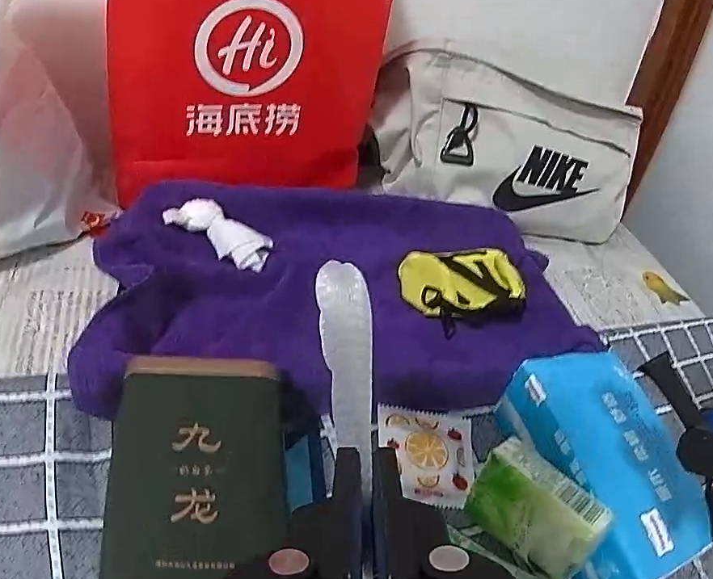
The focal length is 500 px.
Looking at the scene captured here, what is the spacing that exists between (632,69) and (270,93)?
593 millimetres

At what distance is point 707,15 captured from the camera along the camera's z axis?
521mm

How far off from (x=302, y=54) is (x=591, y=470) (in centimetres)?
36.1

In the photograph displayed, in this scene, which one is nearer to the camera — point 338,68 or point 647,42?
point 338,68

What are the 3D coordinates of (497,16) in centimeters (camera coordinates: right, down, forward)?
(17.0, -34.0, 52.9)

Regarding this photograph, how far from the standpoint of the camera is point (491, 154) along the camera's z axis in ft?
1.514

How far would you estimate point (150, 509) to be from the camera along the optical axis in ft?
0.562

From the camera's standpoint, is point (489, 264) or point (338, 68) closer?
point (338, 68)

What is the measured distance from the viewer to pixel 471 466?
0.290m

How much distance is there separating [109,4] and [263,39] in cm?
12.7

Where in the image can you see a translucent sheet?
(345,331)

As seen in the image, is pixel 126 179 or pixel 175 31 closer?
pixel 175 31

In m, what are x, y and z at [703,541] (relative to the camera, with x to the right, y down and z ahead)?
(0.198, 0.137, 0.203)

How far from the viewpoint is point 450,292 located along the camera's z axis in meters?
0.361

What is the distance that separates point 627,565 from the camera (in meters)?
0.196

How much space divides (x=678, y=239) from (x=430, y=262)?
0.543m

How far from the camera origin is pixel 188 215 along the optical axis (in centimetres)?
37.8

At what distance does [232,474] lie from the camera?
19.2 centimetres
